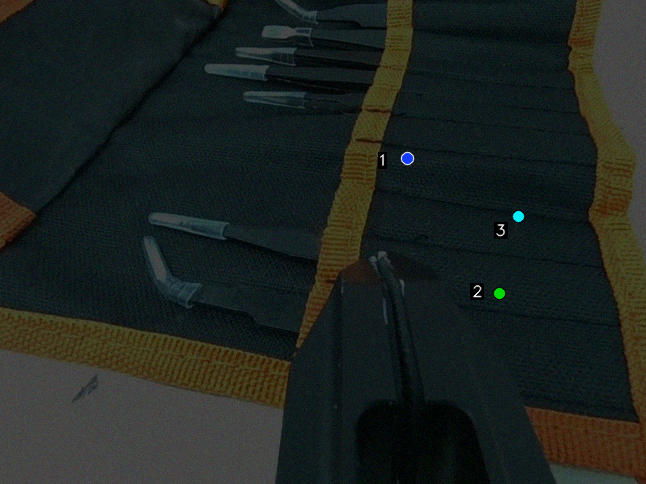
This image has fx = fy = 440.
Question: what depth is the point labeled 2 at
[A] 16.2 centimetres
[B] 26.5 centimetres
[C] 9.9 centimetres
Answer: C

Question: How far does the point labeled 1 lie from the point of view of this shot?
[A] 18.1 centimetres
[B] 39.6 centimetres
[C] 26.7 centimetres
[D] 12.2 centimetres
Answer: D

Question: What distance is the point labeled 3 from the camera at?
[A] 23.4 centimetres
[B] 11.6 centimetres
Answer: B

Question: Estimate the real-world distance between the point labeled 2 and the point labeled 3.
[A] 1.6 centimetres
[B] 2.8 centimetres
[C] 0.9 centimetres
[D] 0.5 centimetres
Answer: B

